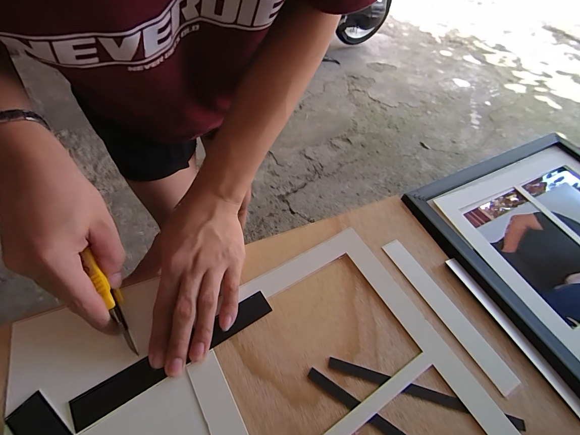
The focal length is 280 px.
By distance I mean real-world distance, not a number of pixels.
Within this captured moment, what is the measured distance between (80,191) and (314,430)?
0.277 meters

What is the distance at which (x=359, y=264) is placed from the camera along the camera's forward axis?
32.2 centimetres

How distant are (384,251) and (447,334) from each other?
10.5 centimetres

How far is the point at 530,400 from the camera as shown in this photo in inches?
10.36

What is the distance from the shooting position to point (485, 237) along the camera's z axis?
36.9cm

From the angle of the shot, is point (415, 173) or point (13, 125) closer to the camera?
point (13, 125)

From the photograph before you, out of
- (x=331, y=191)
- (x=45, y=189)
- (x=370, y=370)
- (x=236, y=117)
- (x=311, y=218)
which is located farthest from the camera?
(x=331, y=191)

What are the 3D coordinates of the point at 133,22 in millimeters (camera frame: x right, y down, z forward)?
(-112, -139, 203)

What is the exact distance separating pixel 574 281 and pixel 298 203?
1.053 meters

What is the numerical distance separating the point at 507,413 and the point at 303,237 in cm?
25.0

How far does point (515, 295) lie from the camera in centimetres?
32.2

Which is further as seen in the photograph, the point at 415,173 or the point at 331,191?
the point at 415,173

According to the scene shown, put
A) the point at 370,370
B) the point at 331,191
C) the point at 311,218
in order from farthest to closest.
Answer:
1. the point at 331,191
2. the point at 311,218
3. the point at 370,370

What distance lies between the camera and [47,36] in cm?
19.4

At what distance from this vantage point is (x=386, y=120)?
1.831m

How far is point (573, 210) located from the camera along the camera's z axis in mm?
420

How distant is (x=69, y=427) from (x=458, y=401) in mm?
323

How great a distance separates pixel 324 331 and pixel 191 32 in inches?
11.99

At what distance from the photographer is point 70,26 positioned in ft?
0.623

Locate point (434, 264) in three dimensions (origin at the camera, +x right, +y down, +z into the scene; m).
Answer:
(0.172, 0.056, 0.336)

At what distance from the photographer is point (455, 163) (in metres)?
1.637

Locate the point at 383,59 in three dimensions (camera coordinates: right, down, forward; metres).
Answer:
(0.773, -1.298, 2.334)
